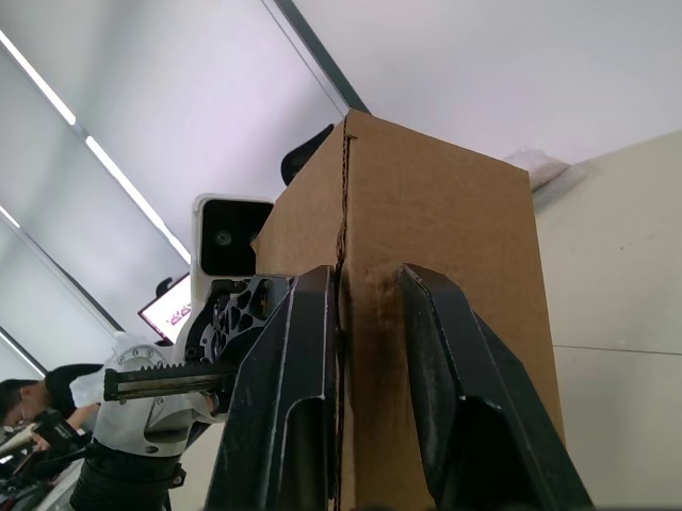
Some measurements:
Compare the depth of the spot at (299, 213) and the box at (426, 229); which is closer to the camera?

The box at (426, 229) is closer to the camera.

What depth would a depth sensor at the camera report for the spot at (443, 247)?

Depth: 4.6 inches.

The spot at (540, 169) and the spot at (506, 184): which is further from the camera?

the spot at (540, 169)

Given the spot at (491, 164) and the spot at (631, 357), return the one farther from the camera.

The spot at (631, 357) is further away.

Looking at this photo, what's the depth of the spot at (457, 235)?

The depth is 4.7 inches.

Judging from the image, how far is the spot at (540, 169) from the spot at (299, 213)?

Just about 25.6 inches.

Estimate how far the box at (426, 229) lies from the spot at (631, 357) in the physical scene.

~11.3 inches

